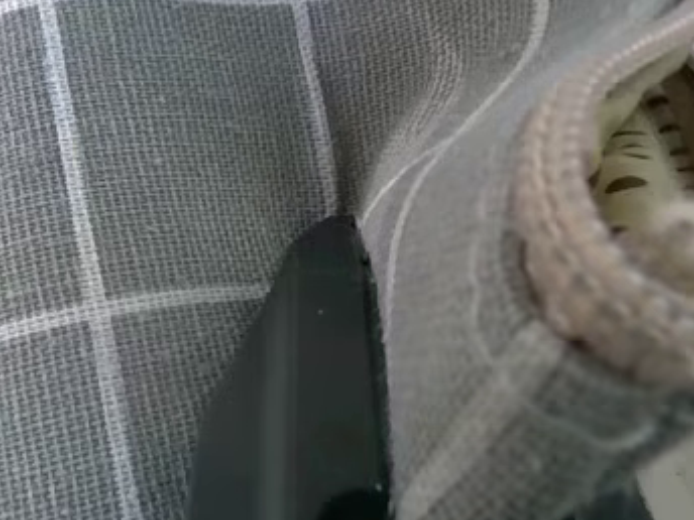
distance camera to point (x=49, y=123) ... 86 mm.
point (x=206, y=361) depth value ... 83 mm.
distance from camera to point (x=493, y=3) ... 92 mm.
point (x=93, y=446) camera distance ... 77 mm.
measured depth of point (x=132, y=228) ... 85 mm.
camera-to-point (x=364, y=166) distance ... 96 mm.
